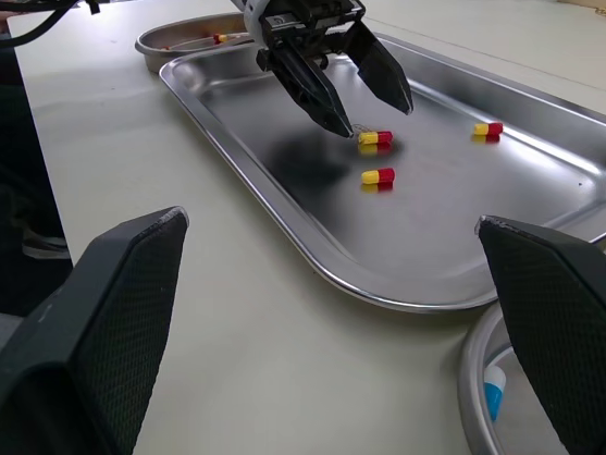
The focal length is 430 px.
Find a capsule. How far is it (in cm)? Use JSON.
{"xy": [379, 176], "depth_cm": 24.3}
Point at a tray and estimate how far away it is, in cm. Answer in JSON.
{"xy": [567, 167], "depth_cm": 25.2}
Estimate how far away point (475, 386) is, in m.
0.11
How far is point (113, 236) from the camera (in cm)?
7.6
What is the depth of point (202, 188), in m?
0.25
